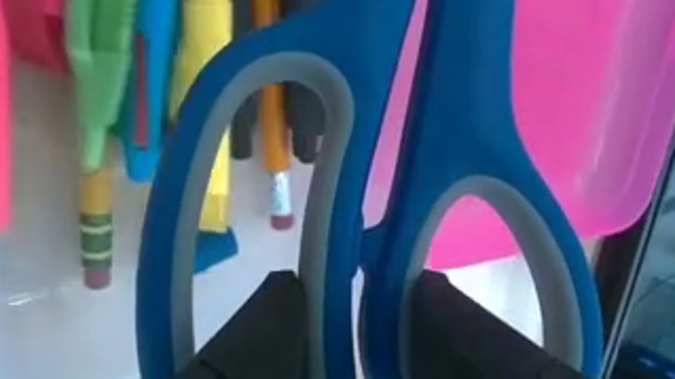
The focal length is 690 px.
Operator: What's the camera's distance to point (517, 214)? No need to be exact.
Robot: 113 mm
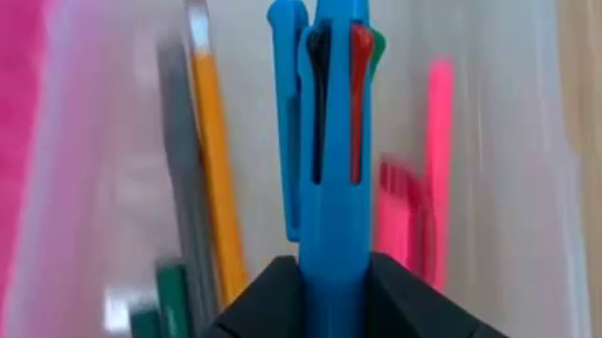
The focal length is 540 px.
Operator: What's the camera's distance to the blue pen located at (329, 134)? No need to be exact.
Robot: 91 mm
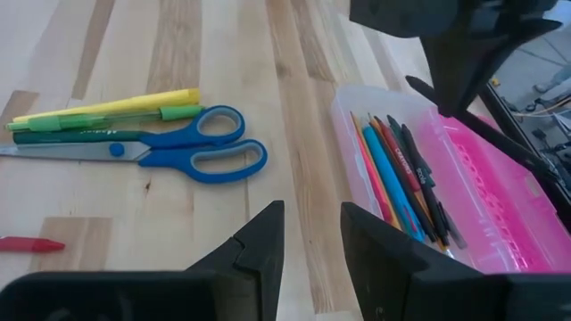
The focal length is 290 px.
Operator: What's the camera's distance to the scissors located at (192, 152)? No need to be exact.
Robot: 234 mm
